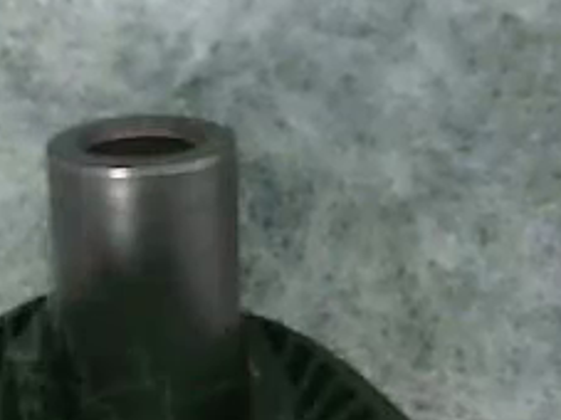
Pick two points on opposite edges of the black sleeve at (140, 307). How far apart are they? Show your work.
True span ≈ 1.8 cm
Opposite edges: (51, 312), (238, 302)
Span in pixels = √((238 - 51)² + (312 - 302)²) = 187 px
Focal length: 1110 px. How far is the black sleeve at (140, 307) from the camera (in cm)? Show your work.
Depth = focal length · true span / span in pixels = 1110 · 1.8 / 187 = 10.7 cm
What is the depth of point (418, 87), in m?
0.125
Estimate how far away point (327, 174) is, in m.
0.126
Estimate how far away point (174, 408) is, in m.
0.108
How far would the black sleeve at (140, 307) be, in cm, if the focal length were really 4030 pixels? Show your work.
Depth = focal length · true span / span in pixels = 4030 · 1.8 / 187 = 38.8 cm
